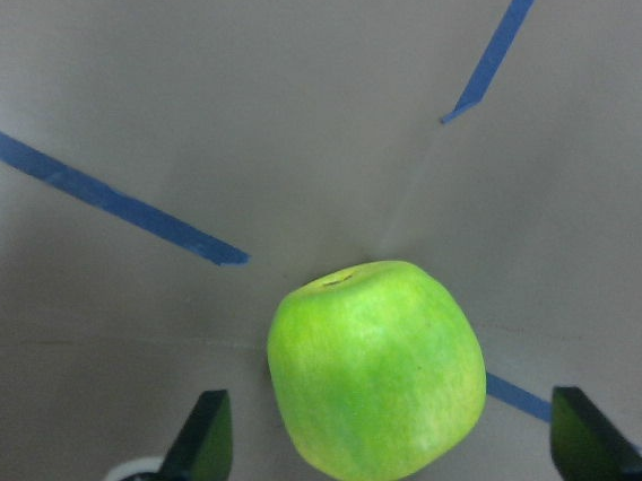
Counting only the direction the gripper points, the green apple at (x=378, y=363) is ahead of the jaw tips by 1.2 centimetres.
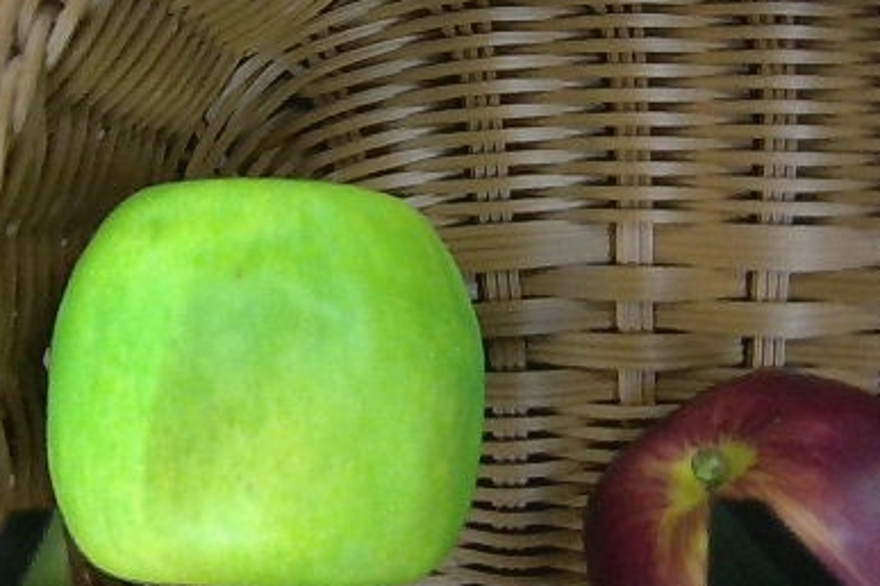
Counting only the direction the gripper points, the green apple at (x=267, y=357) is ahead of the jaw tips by 2.0 centimetres.
